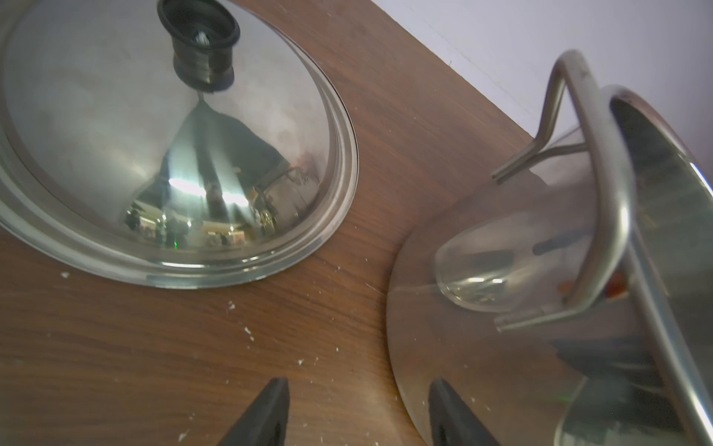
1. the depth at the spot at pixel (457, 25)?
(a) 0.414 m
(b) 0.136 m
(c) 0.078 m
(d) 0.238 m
a
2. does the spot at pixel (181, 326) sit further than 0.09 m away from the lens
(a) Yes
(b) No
a
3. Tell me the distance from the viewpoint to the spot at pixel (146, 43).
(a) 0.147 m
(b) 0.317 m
a
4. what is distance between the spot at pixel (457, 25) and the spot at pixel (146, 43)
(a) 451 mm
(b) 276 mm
a
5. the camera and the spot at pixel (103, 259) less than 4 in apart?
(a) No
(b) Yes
a
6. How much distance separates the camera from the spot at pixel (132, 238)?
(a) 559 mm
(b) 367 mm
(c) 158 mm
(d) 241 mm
c
